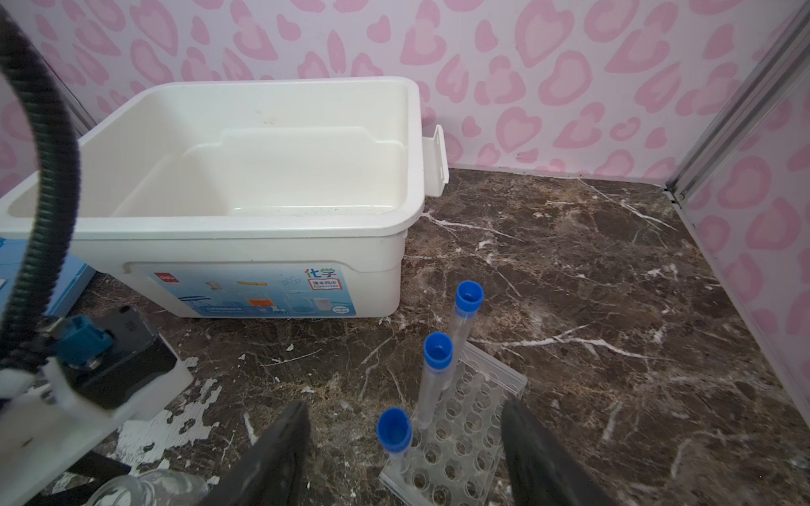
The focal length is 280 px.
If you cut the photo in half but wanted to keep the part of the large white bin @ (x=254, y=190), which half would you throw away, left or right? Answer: right
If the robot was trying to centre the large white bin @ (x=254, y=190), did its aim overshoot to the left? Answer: no
